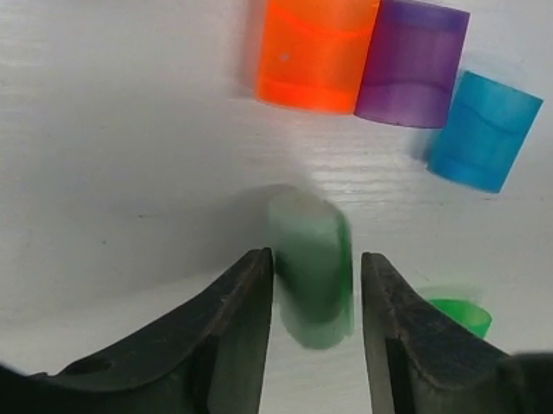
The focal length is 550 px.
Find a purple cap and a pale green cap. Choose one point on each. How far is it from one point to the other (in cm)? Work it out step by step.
Purple cap: at (413, 63), depth ≈ 13.6 cm
Pale green cap: at (311, 293), depth ≈ 15.0 cm
Gap in the image plane ≈ 6.5 cm
Depth gap = 15.0 - 13.6 = 1.4 cm
Straight-line distance = √(gap in the image plane² + depth gap²) = √(6.5² + 1.4²) = 6.6 cm
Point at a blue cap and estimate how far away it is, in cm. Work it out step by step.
Pixel: (485, 132)
Edges: (456, 182), (503, 84)
Size in pixels = √((503 - 456)² + (182 - 84)²) = 109 px
Real size ≈ 3.0 cm
Depth = focal length × real size / size in pixels = 550 × 3.0 / 109 = 15.1 cm
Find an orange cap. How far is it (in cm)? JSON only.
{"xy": [317, 41], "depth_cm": 12.6}
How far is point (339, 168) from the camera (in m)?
0.155
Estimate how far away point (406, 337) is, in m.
0.085
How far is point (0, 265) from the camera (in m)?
0.132
